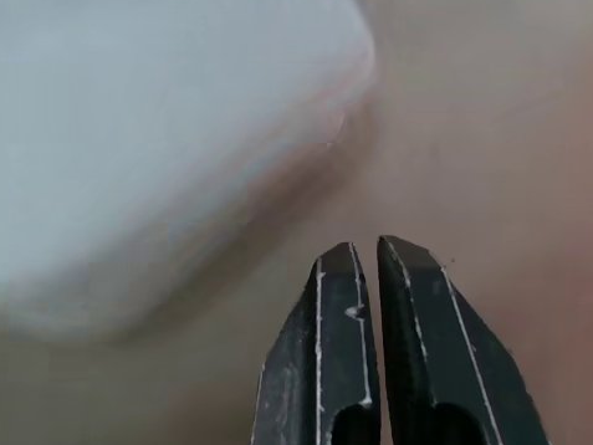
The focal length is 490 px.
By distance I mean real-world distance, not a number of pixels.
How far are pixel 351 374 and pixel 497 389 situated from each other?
0.02 metres

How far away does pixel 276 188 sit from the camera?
0.10 meters

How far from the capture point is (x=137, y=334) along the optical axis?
0.288 feet

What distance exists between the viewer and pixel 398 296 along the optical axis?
72 mm

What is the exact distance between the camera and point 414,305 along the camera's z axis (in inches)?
2.66

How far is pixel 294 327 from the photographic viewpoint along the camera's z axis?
7.2 cm

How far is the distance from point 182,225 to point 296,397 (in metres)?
0.04

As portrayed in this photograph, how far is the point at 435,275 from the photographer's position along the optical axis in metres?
0.07

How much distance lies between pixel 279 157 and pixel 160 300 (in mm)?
38

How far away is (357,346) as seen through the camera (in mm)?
65

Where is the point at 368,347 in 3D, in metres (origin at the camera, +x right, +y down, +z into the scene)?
(0.010, 0.017, 0.065)

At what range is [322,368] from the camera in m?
0.06

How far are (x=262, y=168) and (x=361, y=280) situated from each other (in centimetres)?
3.7

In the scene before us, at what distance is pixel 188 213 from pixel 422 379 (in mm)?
54

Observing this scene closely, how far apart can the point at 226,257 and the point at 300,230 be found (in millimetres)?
17

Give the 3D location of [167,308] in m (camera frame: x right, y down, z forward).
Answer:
(-0.023, 0.016, 0.090)

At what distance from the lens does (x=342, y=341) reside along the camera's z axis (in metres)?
0.07

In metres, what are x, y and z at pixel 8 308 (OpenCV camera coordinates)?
(-0.048, 0.014, 0.083)
